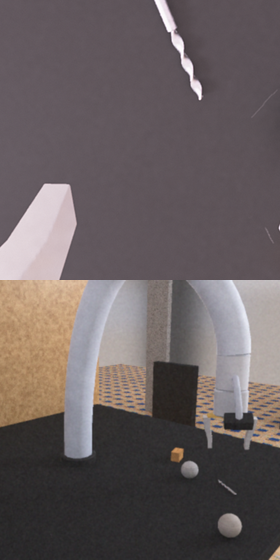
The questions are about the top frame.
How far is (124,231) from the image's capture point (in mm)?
217

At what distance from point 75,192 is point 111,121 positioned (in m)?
0.064

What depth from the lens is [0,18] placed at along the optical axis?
14.5 centimetres

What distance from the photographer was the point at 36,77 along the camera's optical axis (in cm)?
16.0

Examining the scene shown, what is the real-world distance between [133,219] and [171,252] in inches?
1.83

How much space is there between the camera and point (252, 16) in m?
0.136

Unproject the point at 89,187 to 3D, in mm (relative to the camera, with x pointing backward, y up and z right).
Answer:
(-197, -34, -36)

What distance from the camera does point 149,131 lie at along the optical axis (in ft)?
0.564

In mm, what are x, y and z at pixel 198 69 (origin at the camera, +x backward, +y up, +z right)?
(-150, 39, 32)

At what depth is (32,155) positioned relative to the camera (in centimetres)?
18.7

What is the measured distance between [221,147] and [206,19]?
0.251ft

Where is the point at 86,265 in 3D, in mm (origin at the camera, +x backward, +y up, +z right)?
(-241, -108, -46)

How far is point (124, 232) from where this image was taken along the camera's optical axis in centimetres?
21.8

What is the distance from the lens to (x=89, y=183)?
195mm

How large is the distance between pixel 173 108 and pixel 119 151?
4.5 cm

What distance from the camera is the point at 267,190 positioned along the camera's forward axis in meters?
0.188

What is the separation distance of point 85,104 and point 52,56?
0.104 feet
